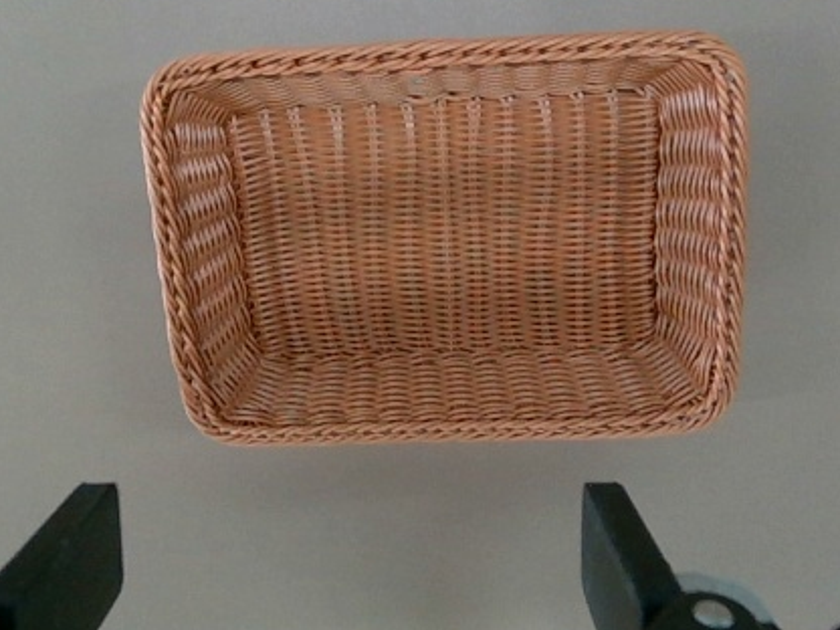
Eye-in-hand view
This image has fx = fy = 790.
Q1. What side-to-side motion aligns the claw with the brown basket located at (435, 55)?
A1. 2.8 cm to the right.

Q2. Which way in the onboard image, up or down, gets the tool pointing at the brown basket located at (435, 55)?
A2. Camera frame says up.

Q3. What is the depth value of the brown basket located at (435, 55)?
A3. Its depth is about 43.3 cm.

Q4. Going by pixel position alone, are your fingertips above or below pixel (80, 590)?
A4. The fingertips appear above pixel (80, 590) in the camera image.

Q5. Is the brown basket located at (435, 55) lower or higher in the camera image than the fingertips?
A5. In the camera image, the brown basket located at (435, 55) appears higher than the fingertips.

